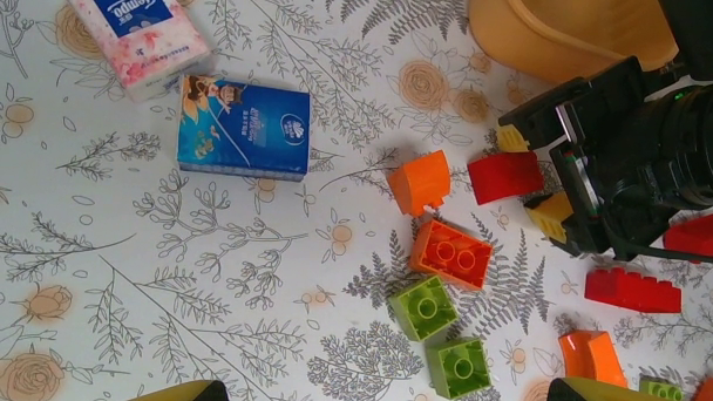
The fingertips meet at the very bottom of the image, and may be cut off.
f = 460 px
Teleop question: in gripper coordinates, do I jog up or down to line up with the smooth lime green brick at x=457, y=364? In gripper coordinates, pointing straight at the smooth lime green brick at x=457, y=364 requires the gripper to move down.
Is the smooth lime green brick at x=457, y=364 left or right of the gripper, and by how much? Taken left-right from the claw, the smooth lime green brick at x=457, y=364 is located 1.9 in right.
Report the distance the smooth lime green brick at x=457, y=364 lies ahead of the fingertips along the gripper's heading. To be level with the smooth lime green brick at x=457, y=364, the gripper must still advance 6.3 in.
